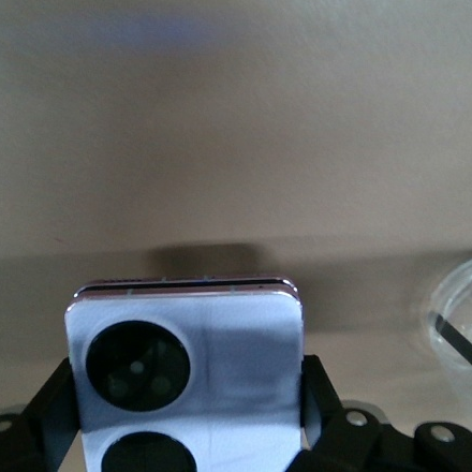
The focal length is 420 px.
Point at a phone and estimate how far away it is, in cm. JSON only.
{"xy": [187, 365], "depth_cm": 12.6}
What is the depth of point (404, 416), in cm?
19.9
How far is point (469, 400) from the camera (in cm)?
19.6
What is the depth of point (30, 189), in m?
0.144
